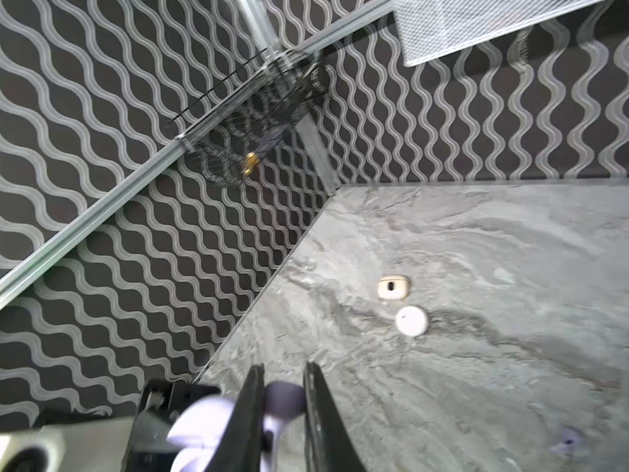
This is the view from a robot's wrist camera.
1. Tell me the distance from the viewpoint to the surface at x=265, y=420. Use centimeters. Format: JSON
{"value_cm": 6.7}
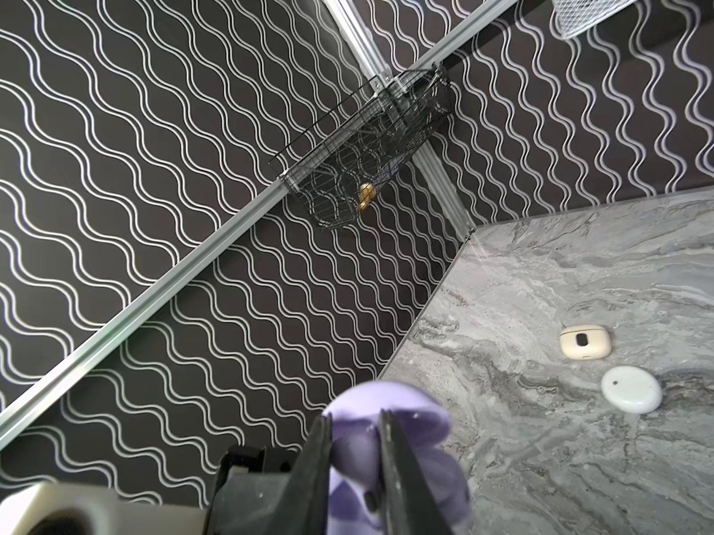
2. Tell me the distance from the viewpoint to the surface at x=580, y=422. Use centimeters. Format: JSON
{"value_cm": 34.6}
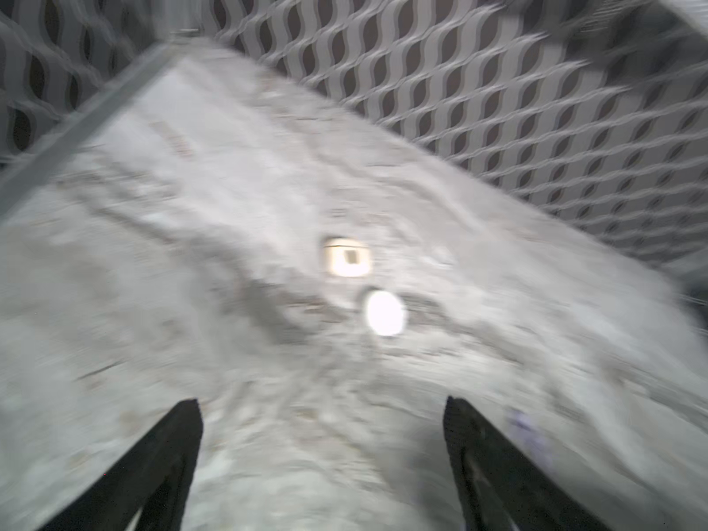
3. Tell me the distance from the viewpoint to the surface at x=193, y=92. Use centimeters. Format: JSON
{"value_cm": 39.0}
